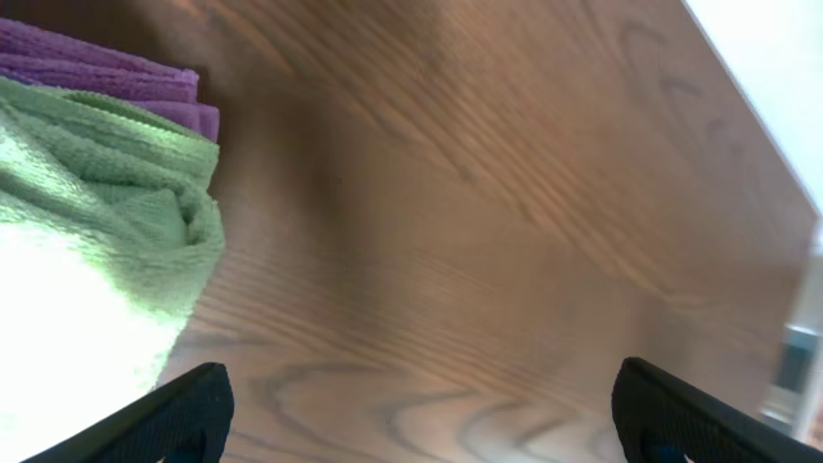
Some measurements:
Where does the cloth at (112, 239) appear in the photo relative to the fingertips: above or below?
Above.
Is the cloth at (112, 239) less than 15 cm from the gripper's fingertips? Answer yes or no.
Yes.
